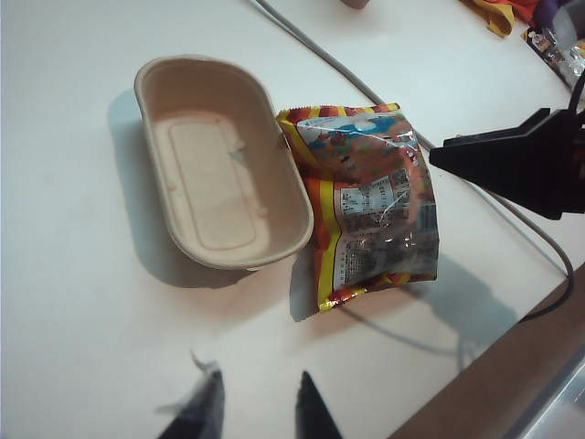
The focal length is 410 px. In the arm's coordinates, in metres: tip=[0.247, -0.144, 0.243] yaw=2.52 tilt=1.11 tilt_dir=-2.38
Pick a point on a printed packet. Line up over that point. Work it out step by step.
Printed packet: at (358, 157)
Going straight down, the gripper lands: below the image
Gap right in the image ≈ 0.106 m
Gap up in the image ≈ 0.209 m
Image right, in the arm's axes = (cos(yaw), sin(yaw)) = (cos(2.52), sin(2.52)) = (-0.813, 0.582)
Image up, in the arm's axes = (-sin(yaw), cos(yaw)) = (-0.582, -0.813)
Move = gap right * image right + gap up * image up = 0.106 * (-0.813, 0.582) + 0.209 * (-0.582, -0.813) = (-0.208, -0.108) m
Goal = tip + move = (0.247, -0.144) + (-0.208, -0.108) = (0.039, -0.252) m
Length of the move = sqrt((-0.208)^2 + (-0.108)^2) = 0.234 m
Lined up already (within 0.02 m)? 0.234 >= 0.02, so no
